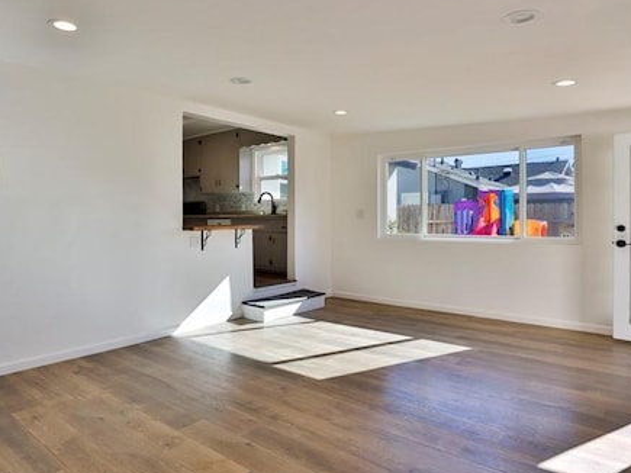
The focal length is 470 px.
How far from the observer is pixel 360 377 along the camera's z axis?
3399 mm

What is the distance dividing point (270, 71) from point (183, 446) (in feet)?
8.50

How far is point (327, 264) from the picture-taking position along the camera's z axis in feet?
21.7

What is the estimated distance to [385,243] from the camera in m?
6.23

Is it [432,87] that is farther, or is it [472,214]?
[472,214]

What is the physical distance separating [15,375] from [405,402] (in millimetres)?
2733

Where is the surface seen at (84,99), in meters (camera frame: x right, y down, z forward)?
(-1.87, -1.11, 3.65)

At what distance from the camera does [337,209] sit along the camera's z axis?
661cm

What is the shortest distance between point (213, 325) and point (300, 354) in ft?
4.33

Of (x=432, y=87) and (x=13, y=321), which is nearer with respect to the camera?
(x=13, y=321)

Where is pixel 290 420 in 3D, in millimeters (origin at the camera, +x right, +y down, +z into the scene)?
(-147, 1042, 2679)

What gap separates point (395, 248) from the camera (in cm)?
616

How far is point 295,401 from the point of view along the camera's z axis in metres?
2.95

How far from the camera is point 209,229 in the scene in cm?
461

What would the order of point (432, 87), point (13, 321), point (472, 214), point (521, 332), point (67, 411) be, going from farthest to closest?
point (472, 214) > point (521, 332) > point (432, 87) > point (13, 321) > point (67, 411)

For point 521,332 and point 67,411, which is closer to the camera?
point 67,411

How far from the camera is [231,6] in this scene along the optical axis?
2388 millimetres

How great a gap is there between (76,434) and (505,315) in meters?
4.54

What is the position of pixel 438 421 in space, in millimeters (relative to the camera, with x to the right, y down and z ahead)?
(689, 1047, 2741)

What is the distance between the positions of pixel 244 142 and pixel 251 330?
3648 mm

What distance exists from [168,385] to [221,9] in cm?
237

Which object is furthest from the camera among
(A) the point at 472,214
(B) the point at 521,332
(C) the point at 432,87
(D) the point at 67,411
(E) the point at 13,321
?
(A) the point at 472,214

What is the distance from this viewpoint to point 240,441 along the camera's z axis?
240 centimetres
